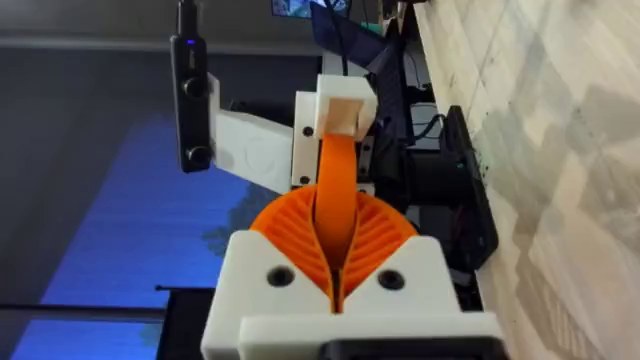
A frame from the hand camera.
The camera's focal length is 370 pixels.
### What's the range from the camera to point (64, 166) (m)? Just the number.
2.90

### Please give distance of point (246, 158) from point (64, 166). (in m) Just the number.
3.26

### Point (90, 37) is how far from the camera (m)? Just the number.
3.42

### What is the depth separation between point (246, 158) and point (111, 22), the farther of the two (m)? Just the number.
2.99

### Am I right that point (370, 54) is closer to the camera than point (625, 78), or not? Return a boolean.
False

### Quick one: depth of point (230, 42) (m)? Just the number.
4.13

